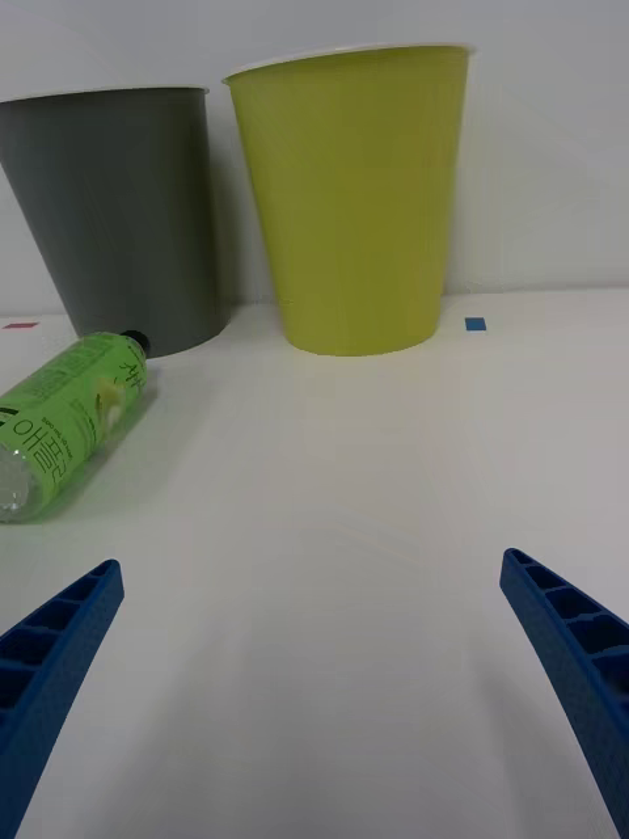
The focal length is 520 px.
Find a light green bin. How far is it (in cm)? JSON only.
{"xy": [354, 198], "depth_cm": 39.4}
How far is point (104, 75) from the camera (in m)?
0.533
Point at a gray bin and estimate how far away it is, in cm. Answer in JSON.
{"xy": [125, 222], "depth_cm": 44.3}
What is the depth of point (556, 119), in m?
0.502
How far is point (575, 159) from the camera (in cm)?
51.8
